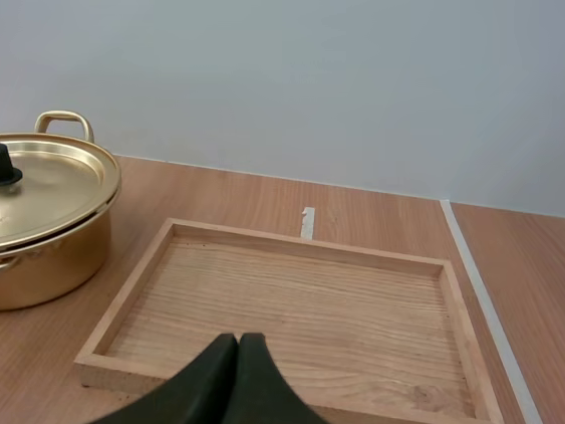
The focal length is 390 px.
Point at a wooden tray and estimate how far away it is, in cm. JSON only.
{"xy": [303, 300], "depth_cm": 31.3}
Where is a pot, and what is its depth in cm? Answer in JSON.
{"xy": [21, 256], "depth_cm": 25.1}
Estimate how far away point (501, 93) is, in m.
0.399
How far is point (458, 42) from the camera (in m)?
0.375
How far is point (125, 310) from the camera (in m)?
0.280
